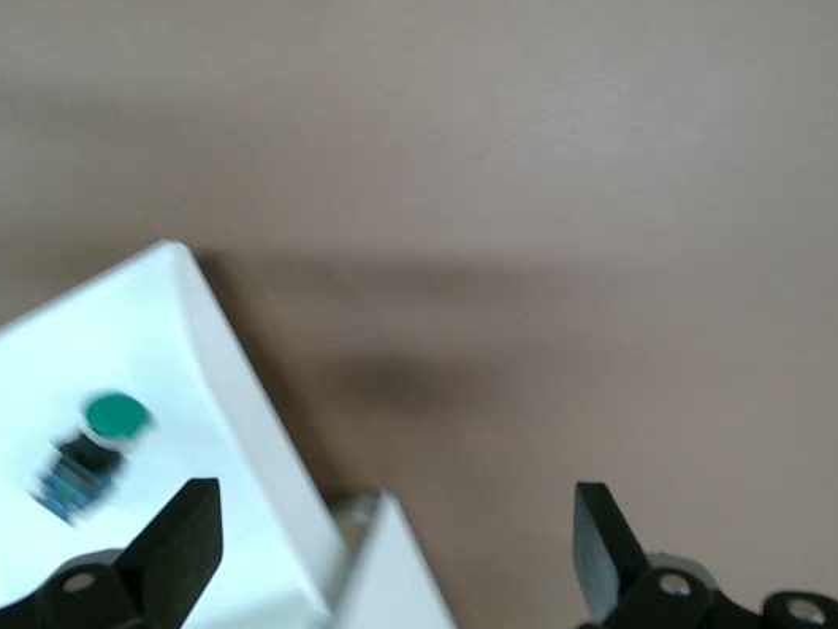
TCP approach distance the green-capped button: 0.213 m
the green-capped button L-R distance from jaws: 0.193 m left
